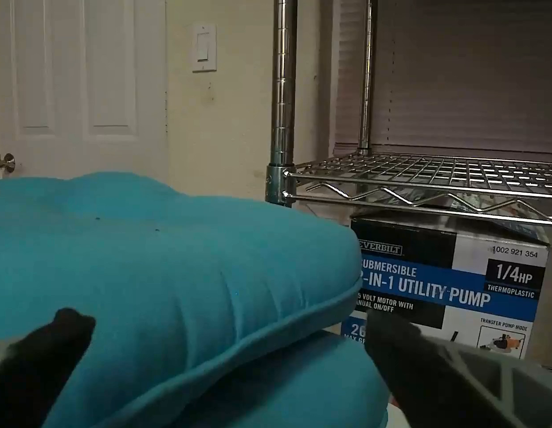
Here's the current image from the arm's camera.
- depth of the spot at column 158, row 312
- 6.6 inches
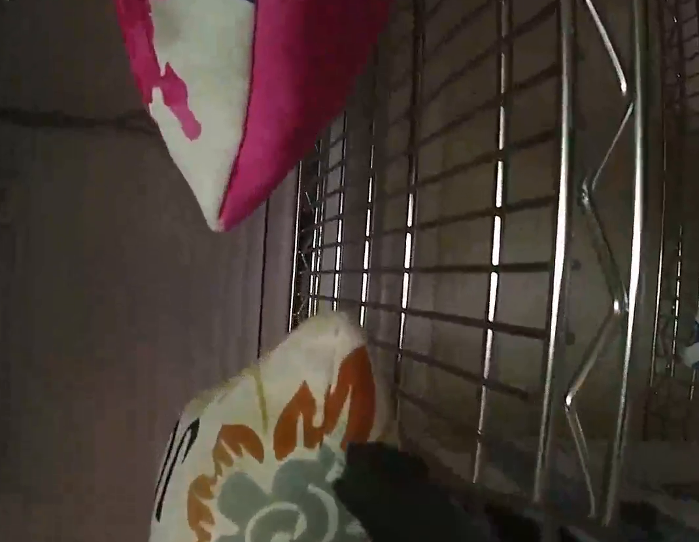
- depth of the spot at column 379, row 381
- 8.9 inches
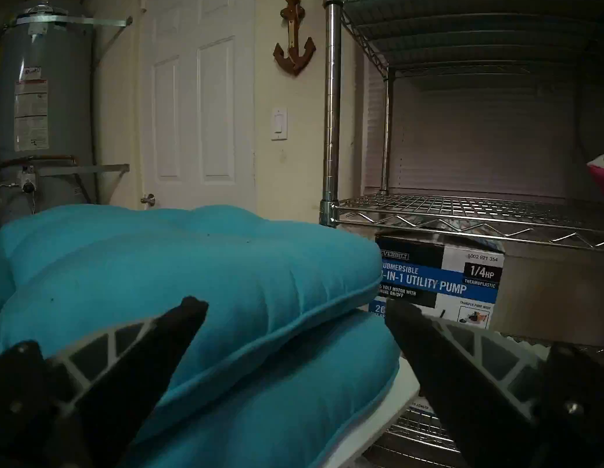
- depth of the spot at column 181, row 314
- 3.6 inches
